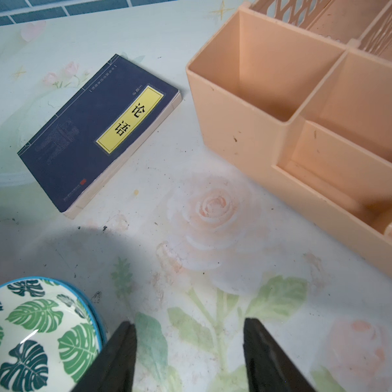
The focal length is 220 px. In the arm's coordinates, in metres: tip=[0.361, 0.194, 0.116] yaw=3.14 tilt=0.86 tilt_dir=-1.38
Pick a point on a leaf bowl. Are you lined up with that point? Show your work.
Leaf bowl: pixel (20, 339)
Spot straight below the gripper: (211, 312)
Offset right in the image ≈ -0.161 m
Offset up in the image ≈ -0.021 m
Image right, in the arm's axes = (cos(yaw), sin(yaw)) = (cos(3.14), sin(3.14)) = (-1.000, 0.002)
Image up, in the arm's axes = (-sin(yaw), cos(yaw)) = (-0.002, -1.000)
Move = offset right × image right + offset up × image up = -0.161 × (-1.000, 0.002) + (-0.021) × (-0.002, -1.000) = (0.161, 0.021) m
New position = tip + move = (0.361, 0.194) + (0.161, 0.021) = (0.522, 0.215) m
Distance to move = √(0.161² + 0.021²) = 0.162 m
Lined up (within 0.02 m)? 0.162 ≥ 0.02, so no
